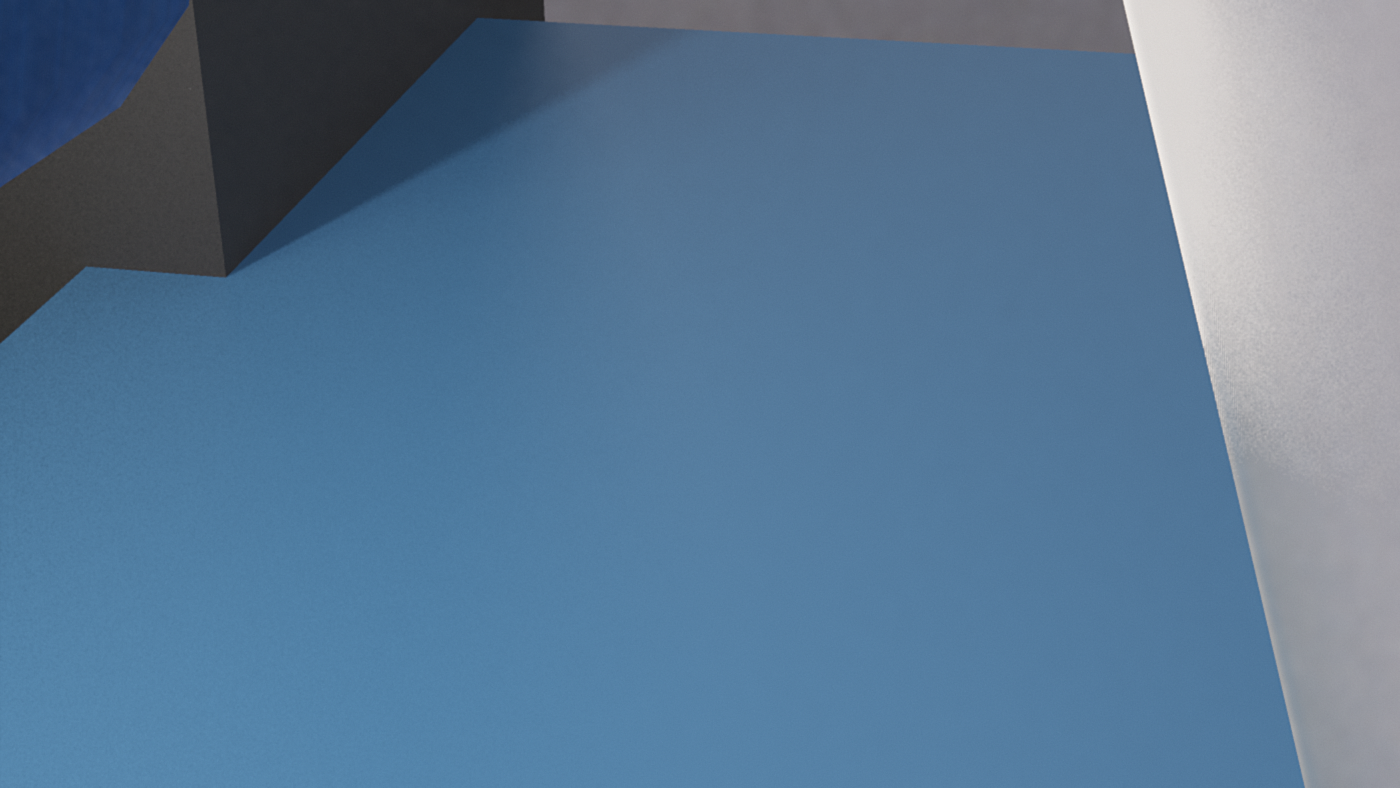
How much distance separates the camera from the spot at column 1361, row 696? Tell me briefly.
About 30.3 centimeters.
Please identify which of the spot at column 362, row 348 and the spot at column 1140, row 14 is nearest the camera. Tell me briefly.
The spot at column 1140, row 14 is in front.
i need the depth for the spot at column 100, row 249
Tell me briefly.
Somewhere near 107.1 centimeters.
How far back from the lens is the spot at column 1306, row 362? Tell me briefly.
About 28.2 centimeters from the camera.
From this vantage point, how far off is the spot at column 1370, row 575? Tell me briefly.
Around 29.2 centimeters.
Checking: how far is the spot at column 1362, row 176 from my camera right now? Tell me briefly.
The depth is 26.6 centimeters.
